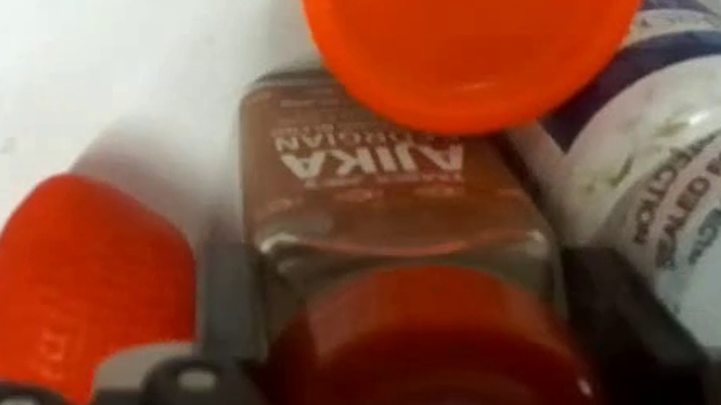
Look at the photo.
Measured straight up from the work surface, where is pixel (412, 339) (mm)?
109 mm
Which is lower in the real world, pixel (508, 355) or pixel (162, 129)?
Pixel (162, 129)
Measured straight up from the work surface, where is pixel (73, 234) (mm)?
46 mm
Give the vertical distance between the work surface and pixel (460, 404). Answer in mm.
113 mm
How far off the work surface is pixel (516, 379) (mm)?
112 mm
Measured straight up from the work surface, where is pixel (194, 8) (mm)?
0 mm
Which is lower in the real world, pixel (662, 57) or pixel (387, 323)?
Pixel (662, 57)
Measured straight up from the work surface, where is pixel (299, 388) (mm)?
108 mm
